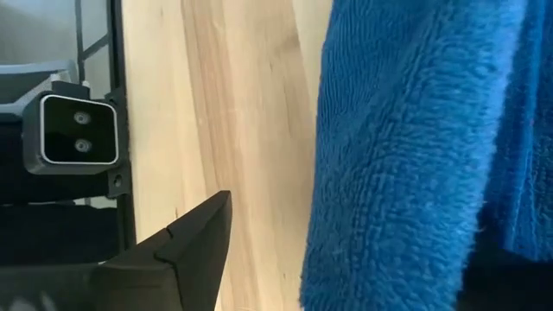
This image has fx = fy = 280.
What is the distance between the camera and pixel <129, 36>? 8.3 inches
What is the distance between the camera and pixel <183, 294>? 2.4 inches
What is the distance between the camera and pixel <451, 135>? 1.8 inches
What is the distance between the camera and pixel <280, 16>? 5.8 inches
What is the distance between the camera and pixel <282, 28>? 5.7 inches
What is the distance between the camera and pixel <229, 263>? 6.0 inches
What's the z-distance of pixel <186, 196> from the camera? 6.7 inches
